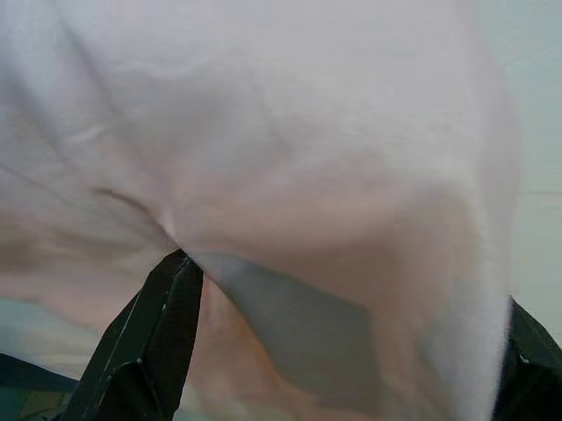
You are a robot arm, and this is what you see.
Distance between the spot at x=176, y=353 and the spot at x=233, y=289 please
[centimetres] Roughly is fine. It comes to 2 cm.
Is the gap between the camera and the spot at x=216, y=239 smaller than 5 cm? no
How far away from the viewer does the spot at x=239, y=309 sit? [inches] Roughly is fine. Roughly 4 in.
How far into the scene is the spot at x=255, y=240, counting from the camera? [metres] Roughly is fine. About 0.08 m from the camera.
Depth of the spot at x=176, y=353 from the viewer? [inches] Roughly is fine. Its depth is about 3 in.
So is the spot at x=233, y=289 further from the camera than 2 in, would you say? yes
